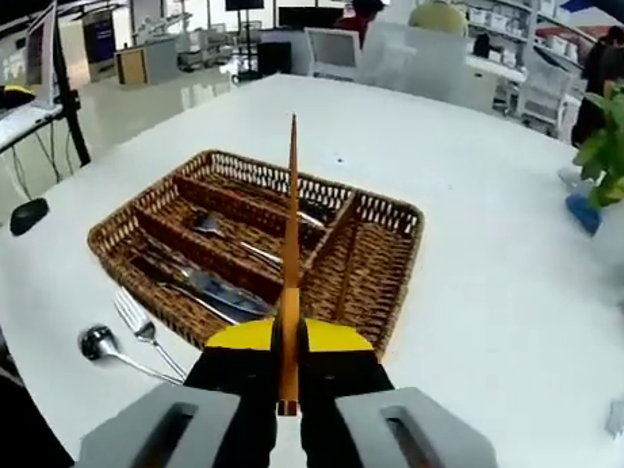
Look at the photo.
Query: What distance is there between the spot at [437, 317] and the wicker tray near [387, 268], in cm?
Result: ~8.5 centimeters
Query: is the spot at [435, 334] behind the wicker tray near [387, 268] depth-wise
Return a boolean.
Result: false
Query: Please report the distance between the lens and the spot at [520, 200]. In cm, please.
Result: ~46.0 centimeters
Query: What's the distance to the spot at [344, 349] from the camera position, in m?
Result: ~0.094 meters
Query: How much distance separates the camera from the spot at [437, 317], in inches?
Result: ~11.6 inches
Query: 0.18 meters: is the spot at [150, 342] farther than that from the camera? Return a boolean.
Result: true
